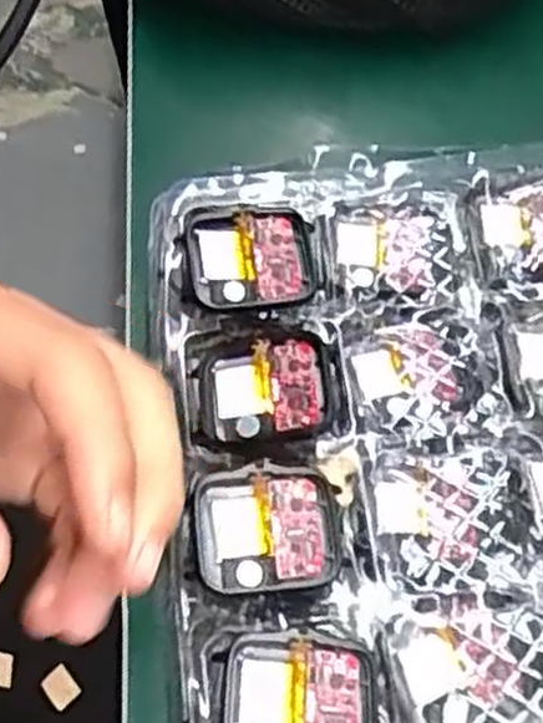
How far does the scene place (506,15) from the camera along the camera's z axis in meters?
0.420

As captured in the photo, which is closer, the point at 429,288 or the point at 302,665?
the point at 302,665

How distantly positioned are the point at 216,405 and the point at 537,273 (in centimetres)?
12.3

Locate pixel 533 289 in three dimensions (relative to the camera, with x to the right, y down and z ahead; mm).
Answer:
(91, -25, 321)

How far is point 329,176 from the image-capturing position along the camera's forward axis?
335 mm

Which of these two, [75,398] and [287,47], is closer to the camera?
[75,398]

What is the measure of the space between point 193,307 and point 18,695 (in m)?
0.221

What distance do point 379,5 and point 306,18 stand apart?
32 mm

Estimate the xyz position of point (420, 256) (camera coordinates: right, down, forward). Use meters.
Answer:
(0.053, -0.038, 0.327)

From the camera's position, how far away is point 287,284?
1.030 feet

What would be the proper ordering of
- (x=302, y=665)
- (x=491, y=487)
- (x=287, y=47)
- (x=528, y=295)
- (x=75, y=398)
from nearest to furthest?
(x=75, y=398) < (x=302, y=665) < (x=491, y=487) < (x=528, y=295) < (x=287, y=47)

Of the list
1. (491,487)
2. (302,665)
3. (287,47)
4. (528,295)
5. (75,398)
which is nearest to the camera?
(75,398)

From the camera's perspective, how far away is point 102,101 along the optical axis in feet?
4.169

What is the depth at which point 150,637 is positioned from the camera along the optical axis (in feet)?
1.029

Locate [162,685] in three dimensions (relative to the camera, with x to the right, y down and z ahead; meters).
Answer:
(-0.037, 0.111, 0.309)

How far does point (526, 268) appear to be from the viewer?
1.060ft

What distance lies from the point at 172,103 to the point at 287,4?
0.231 ft

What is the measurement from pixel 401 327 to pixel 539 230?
6.3cm

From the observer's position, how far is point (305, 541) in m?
0.275

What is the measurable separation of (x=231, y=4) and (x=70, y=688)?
31.7 centimetres

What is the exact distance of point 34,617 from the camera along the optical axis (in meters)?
0.229

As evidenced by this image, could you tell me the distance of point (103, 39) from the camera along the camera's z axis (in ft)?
4.222
